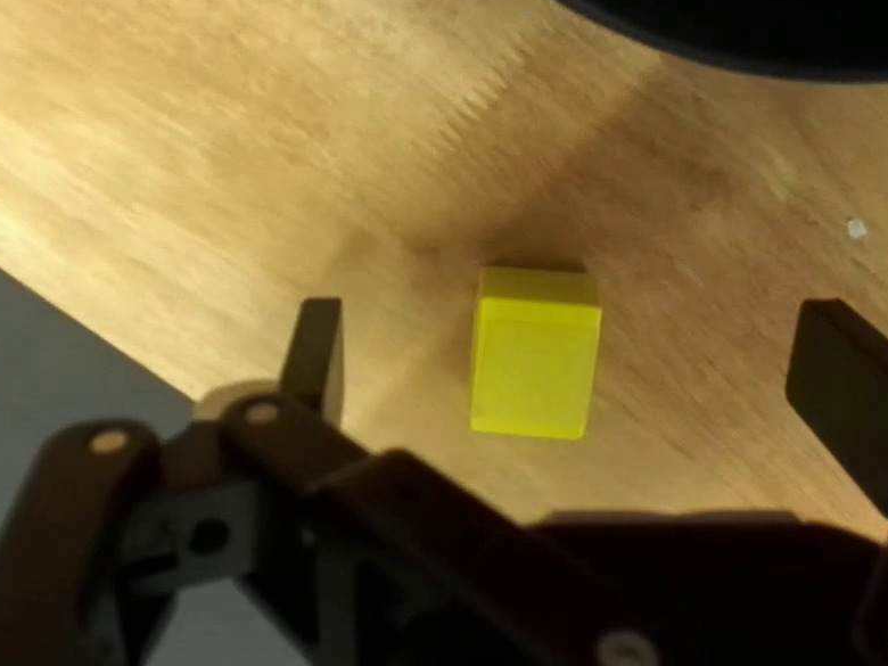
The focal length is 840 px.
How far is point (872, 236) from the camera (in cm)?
19.6
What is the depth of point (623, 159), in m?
0.20
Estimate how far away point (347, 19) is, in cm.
18.8
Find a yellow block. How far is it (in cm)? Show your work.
Pixel: (535, 371)
Opposite edges: (527, 436), (541, 269)
Span in the image = sqrt((541 - 527)^2 + (436 - 269)^2) = 168 px
True span ≈ 4.0 cm
Depth = focal length * true span / span in the image = 840 * 4.0 / 168 = 20.0 cm
